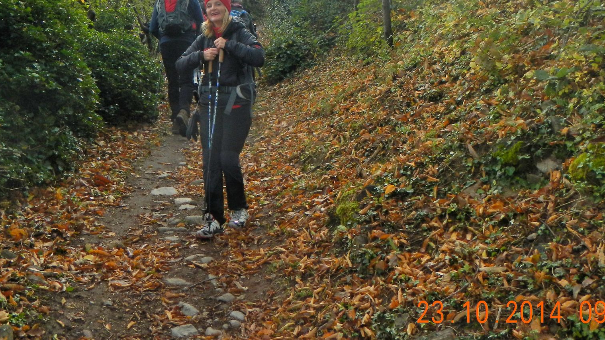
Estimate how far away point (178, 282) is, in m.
4.91
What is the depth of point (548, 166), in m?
4.21
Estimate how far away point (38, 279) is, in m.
4.36
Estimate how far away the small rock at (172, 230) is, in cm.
612.1
